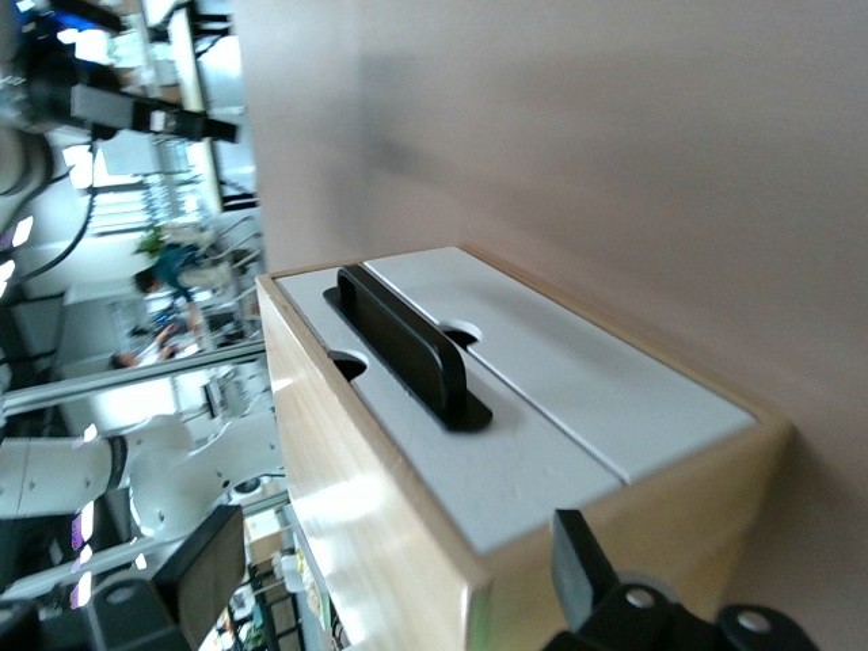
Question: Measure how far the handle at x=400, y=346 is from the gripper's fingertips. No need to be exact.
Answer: I estimate 7 in.

